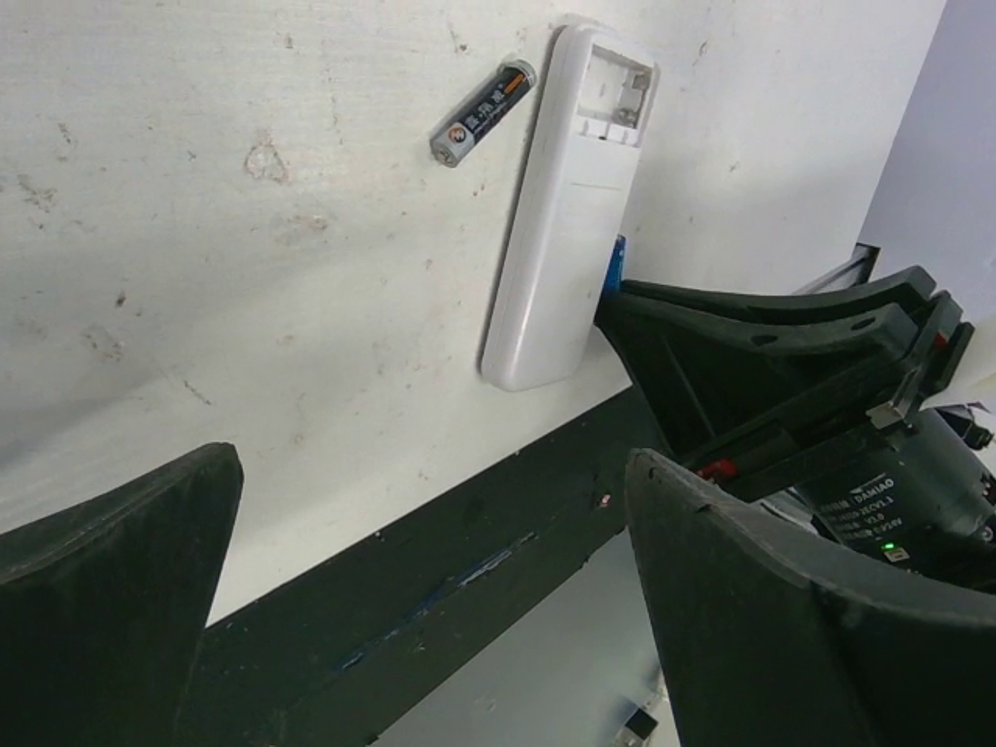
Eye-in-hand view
Q1. to reach the dark battery at column 509, row 86 do the jaws go right? Return a boolean.
A1. True

